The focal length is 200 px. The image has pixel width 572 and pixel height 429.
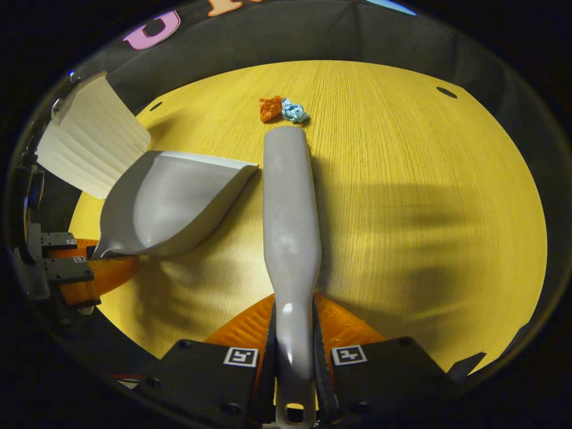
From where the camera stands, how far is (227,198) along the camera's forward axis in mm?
183

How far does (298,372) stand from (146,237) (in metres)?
0.247

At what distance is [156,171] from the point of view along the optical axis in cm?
25.0

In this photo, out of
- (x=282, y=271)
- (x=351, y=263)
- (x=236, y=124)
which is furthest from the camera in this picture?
(x=236, y=124)

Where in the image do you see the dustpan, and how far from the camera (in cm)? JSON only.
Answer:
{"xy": [170, 202], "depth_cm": 22.1}

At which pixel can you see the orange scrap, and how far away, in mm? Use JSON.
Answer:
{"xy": [270, 108], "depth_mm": 223}

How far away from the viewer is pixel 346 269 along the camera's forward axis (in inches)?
5.97

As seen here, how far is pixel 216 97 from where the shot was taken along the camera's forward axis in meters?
0.304

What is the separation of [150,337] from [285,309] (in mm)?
238

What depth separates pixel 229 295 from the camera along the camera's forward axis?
6.47 inches

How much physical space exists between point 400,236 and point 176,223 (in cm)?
23.7

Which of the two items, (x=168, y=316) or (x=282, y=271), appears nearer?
(x=282, y=271)

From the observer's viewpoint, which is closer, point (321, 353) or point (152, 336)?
point (321, 353)

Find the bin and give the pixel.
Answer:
[90, 140]

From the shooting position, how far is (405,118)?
0.652 ft

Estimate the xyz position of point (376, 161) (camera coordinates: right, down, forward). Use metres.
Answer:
(0.093, -0.065, 0.183)

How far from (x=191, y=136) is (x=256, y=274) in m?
0.255

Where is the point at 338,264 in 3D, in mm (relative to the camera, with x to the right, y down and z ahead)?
(44, 47, 154)

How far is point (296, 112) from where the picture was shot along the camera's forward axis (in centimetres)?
21.3

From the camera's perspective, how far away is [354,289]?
143 millimetres
